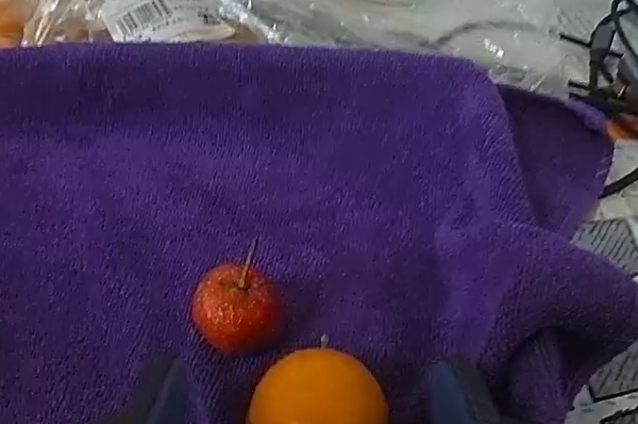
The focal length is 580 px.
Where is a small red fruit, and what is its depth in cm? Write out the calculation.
Location: (238, 311)
Opposite edges: (214, 267), (259, 350)
Size in pixels = sqrt((259 - 214)**2 + (350 - 267)**2) = 94 px
Real size ~ 2.4 cm
Distance = focal length * real size / size in pixels = 580 * 2.4 / 94 = 14.8 cm
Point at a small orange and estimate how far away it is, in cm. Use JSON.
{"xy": [316, 417], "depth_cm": 11.1}
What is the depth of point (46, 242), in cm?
17.8
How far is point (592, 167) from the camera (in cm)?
19.3
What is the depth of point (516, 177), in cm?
15.4
